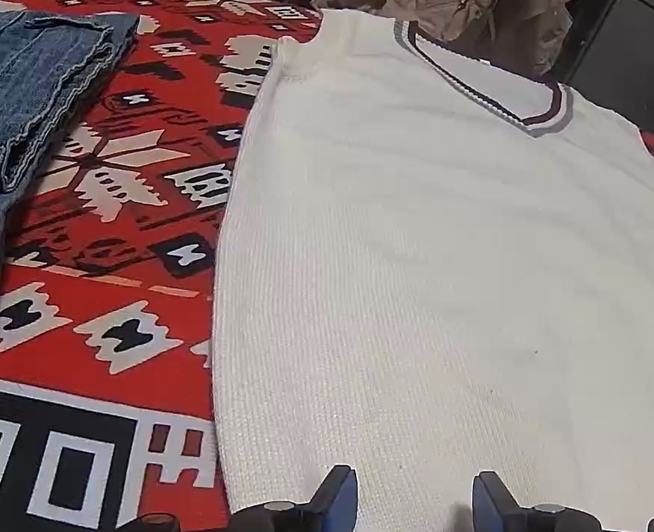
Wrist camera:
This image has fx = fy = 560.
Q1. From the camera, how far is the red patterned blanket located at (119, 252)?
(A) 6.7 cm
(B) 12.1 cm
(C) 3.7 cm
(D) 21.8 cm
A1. D

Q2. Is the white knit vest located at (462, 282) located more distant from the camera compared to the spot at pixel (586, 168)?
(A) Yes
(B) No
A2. B

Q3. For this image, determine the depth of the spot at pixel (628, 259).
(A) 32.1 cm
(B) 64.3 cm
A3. A

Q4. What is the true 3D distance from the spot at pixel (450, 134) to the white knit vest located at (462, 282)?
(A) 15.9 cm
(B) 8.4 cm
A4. A

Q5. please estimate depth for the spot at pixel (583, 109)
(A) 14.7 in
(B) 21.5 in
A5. B

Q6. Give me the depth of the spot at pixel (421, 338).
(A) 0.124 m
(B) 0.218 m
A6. B

